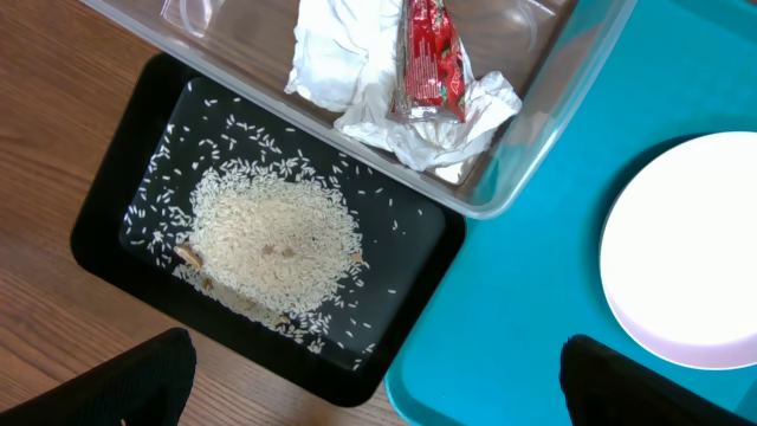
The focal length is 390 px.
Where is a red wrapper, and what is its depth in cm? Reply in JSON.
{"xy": [429, 96], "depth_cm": 26.7}
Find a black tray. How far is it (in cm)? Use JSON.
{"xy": [324, 374], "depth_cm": 33.1}
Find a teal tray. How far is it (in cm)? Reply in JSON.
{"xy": [518, 297], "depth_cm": 32.7}
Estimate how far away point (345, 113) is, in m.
0.277
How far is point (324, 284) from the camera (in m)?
0.331
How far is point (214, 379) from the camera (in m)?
0.349
